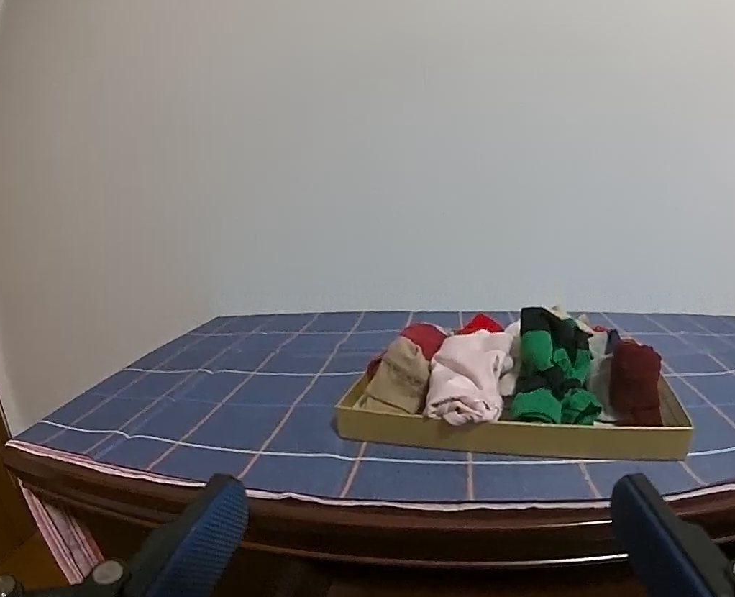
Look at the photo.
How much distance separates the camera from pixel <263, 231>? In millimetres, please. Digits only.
898
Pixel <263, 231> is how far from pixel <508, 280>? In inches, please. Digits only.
19.7
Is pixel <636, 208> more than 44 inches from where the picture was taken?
nope
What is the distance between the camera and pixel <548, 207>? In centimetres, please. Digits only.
78.6
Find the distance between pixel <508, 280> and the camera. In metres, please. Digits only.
0.829
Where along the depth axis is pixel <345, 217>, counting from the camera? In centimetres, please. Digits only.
85.8
